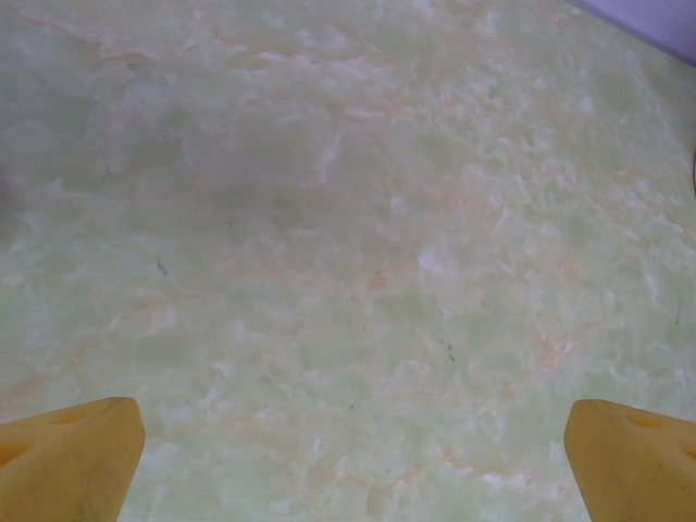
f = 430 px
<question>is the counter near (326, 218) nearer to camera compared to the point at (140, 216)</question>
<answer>no</answer>
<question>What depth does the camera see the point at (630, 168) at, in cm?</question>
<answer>40.6cm</answer>
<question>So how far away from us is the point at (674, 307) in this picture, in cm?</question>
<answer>38.4cm</answer>
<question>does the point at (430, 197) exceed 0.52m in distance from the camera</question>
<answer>no</answer>
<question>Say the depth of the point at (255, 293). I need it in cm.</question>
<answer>24.9cm</answer>
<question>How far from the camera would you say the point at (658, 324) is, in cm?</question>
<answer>37.1cm</answer>
